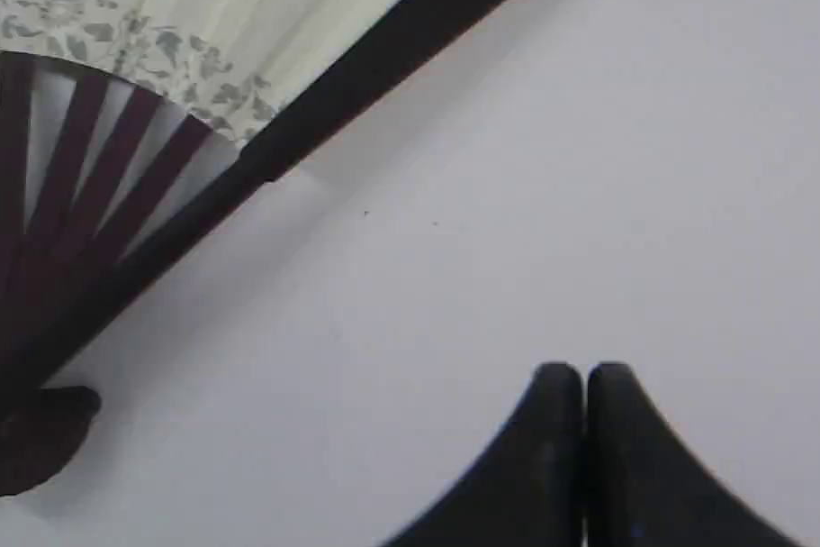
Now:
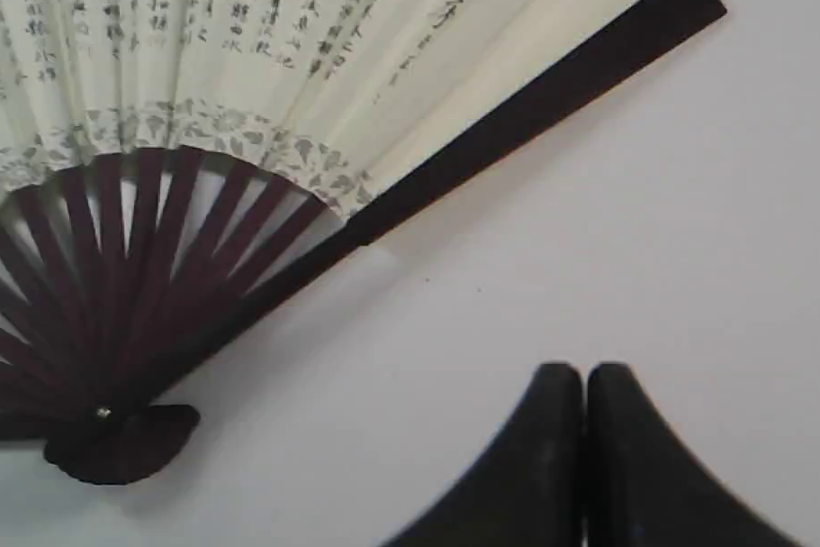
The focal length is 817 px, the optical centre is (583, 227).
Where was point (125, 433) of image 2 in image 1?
[4, 436]
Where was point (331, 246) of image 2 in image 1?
[222, 191]
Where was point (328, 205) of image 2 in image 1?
[214, 128]
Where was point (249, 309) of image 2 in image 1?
[128, 279]
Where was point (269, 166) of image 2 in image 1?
[127, 72]
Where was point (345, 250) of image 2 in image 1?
[245, 193]
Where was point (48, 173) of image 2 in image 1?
out of view
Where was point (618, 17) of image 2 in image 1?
out of view
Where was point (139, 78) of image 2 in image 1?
out of view
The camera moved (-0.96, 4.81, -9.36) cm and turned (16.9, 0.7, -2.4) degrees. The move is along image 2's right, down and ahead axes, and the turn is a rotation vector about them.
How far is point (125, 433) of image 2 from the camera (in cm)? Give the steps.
Match in image 1: (4, 436)
Lens distortion: small
Without the rotation = (4, 436) rotated by (-16.9, -0.7, 2.4) degrees = (-102, 696)
Parallax in y = 696 - 433 = 263 px
Pixels from centre = 696 - 227 = 469 px
Depth = (focal length * move down - pixels from centre * move ahead) / parallax = (817 * 4.81 - 469 * (-9.36)) / 263 = (3929.77 - (-4389.84)) / 263 = 8319.61 / 263 = 31.6 cm
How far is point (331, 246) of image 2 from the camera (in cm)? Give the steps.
Match in image 1: (222, 191)
Lens distortion: small
Without the rotation = (222, 191) rotated by (-16.9, -0.7, 2.4) degrees = (196, 421)
Parallax in y = 421 - 246 = 175 px
Pixels from centre = 421 - 227 = 194 px
Depth = (focal length * move down - pixels from centre * move ahead) / parallax = (817 * 4.81 - 194 * (-9.36)) / 175 = (3929.77 - (-1815.84)) / 175 = 5745.61 / 175 = 32.8 cm
